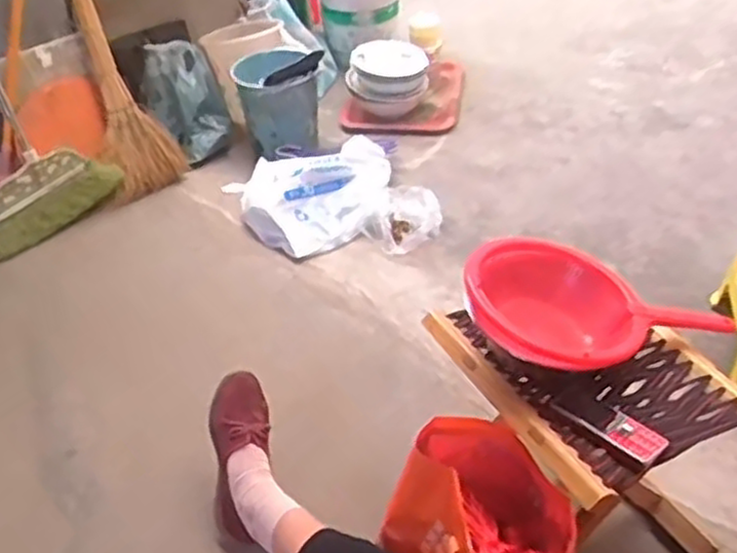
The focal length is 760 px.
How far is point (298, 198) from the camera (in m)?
1.742
